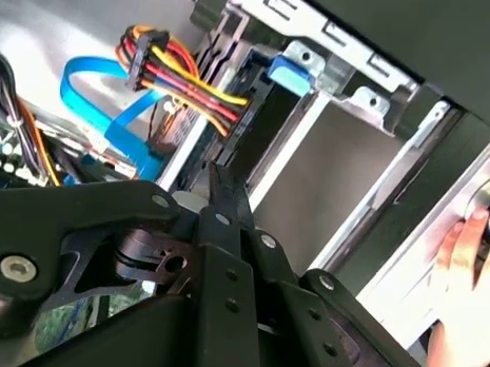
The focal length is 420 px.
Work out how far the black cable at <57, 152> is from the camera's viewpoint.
26.7 cm
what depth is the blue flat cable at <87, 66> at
18.5 cm
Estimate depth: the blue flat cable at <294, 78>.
16.2 cm
